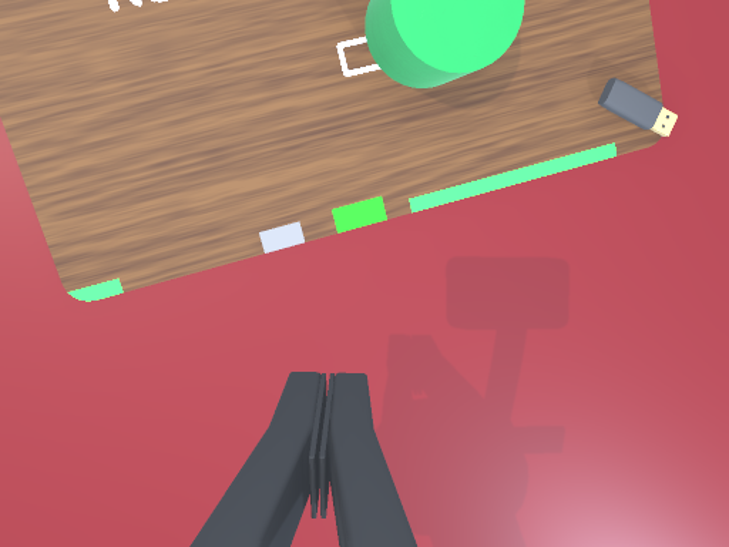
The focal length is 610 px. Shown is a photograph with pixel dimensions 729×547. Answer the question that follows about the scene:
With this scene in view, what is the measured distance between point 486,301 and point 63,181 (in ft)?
0.727

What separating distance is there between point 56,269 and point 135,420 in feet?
0.279

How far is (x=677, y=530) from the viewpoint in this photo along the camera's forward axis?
391mm

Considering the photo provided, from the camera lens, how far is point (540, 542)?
0.373 meters

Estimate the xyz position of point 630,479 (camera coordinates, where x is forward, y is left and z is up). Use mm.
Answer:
(377, -163, -126)

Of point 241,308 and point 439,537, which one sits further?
point 439,537

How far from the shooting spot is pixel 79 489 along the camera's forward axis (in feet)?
1.030

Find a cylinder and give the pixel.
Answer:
(439,37)

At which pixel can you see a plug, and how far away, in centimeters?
(637,107), 32.5 centimeters

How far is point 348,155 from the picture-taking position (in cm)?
30.9

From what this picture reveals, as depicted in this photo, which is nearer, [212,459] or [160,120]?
[160,120]

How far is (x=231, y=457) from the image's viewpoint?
32.6cm

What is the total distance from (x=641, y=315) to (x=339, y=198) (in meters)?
0.191

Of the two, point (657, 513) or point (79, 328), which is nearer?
point (79, 328)

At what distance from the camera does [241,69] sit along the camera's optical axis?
0.960ft

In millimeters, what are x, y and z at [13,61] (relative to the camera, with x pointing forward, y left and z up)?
(274, 157, 94)

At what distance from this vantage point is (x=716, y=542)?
398 millimetres

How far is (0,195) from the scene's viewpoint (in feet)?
0.930

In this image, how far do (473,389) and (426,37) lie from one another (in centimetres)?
19.1
